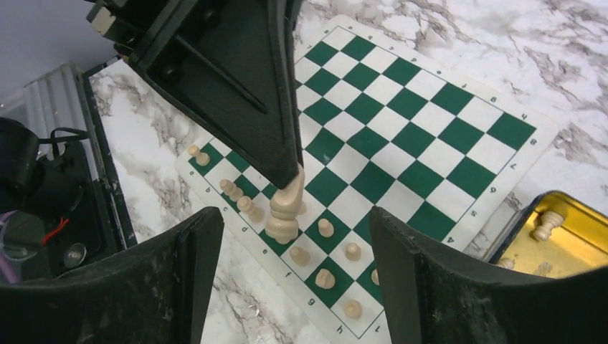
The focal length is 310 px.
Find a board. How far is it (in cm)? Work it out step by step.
Pixel: (423, 122)
Endpoints: (267, 270), (435, 62)
Size in the image = √((435 − 267)² + (270 − 62)²) = 267 px
Actual size ≈ 33.1 cm
Depth = focal length × actual size / size in the image = 310 × 33.1 / 267 = 38.4 cm
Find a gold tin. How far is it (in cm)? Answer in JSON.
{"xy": [556, 258], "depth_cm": 28.2}
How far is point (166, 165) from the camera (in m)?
0.42
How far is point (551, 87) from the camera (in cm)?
35.7
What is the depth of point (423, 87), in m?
0.39
